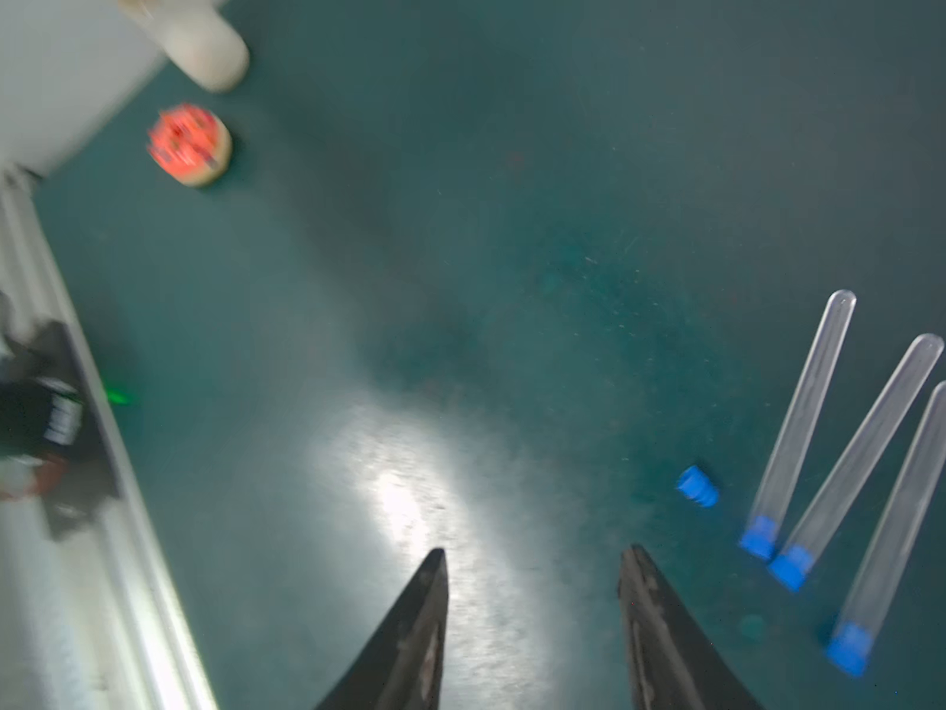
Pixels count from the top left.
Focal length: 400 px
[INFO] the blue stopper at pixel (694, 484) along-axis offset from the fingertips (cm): 12.4
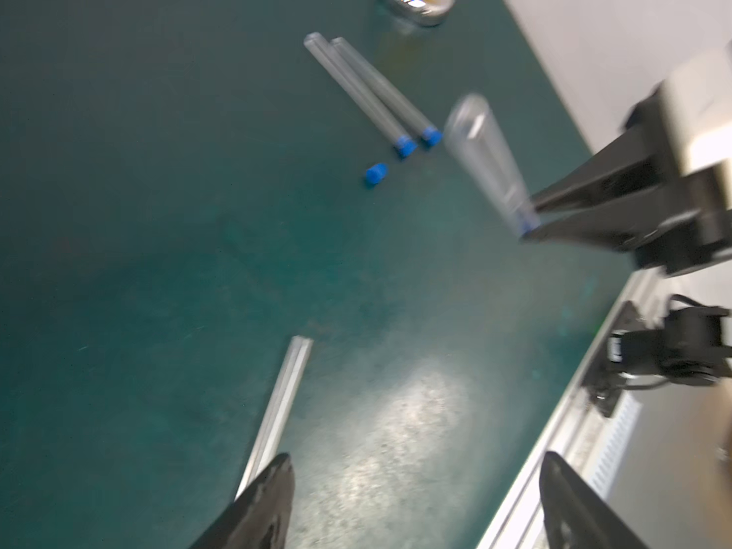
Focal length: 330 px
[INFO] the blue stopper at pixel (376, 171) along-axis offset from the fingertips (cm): 32.1
